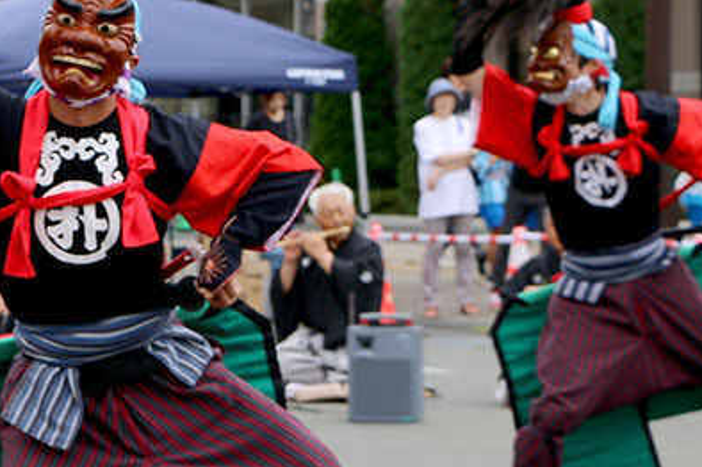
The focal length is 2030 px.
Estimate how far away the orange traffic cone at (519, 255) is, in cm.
1401.6
